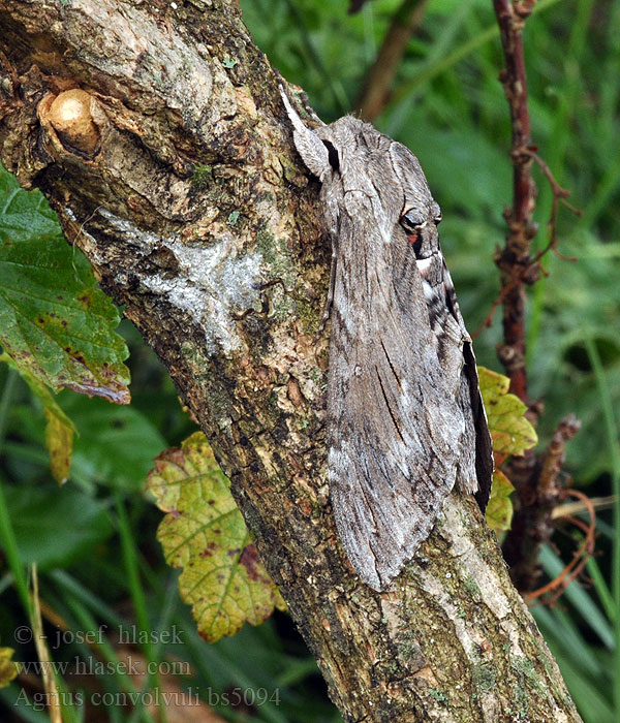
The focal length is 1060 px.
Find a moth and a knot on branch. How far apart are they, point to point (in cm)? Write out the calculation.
Moth: pixel (393, 349), depth ≈ 11.9 cm
Knot on branch: pixel (72, 120), depth ≈ 10.5 cm
Gap in the image plane ≈ 4.0 cm
Depth gap = 11.9 - 10.5 = 1.4 cm
Total distance = sqrt(gap in the image plane^2 + depth gap^2) = sqrt(4.0^2 + 1.4^2) = 4.2 cm
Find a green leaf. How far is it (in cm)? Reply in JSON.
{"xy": [209, 541], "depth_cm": 13.7}
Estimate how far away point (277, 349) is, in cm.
11.4
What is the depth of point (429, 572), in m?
0.112
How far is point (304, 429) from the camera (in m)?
0.113
